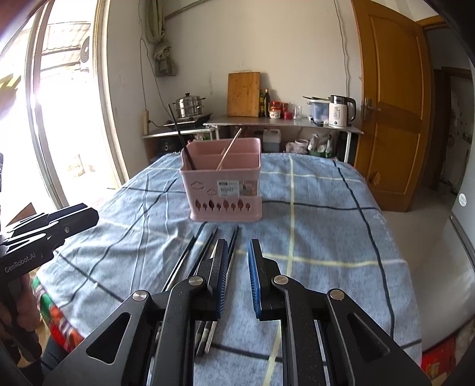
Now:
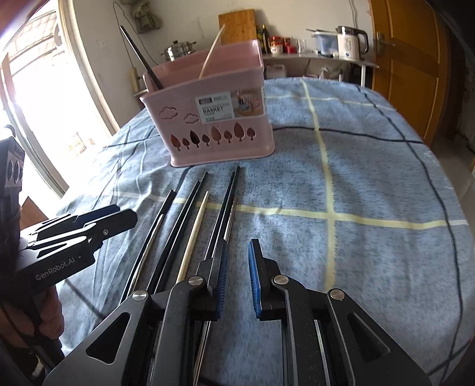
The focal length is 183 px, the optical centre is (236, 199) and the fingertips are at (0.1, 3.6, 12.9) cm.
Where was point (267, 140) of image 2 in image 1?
[257, 211]
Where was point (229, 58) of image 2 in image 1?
[240, 154]
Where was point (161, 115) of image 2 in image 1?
[192, 186]
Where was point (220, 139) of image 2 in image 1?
[228, 208]
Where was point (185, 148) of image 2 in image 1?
[203, 209]
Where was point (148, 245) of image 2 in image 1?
[178, 268]
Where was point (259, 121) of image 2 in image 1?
[253, 200]
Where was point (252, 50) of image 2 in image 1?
[255, 148]
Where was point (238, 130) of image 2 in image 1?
[240, 204]
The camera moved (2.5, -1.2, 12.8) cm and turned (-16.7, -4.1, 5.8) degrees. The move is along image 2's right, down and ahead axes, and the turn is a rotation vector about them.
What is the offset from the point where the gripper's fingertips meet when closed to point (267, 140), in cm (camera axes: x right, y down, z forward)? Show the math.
Match in image 1: (257, 211)
Lens distortion: too large to triangulate
Depth by eye ≈ 21.3 cm
Right of the camera ≈ 3.7 cm
Down from the camera ≈ -7.2 cm
From the fingertips = (right, down, depth) - fingertips = (3.7, -7.2, 21.3) - (0.1, 3.6, 12.9) = (3.6, -10.8, 8.4) cm
Would closing now pinch that exact spot? no
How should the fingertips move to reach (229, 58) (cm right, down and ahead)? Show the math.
Match in image 1: (240, 154)
Lens distortion: too large to triangulate
Depth by eye ≈ 17.0 cm
Right of the camera ≈ -0.8 cm
Down from the camera ≈ -16.7 cm
From the fingertips = (right, down, depth) - fingertips = (-0.8, -16.7, 17.0) - (0.1, 3.6, 12.9) = (-0.9, -20.3, 4.1) cm
Would closing now pinch that exact spot? no
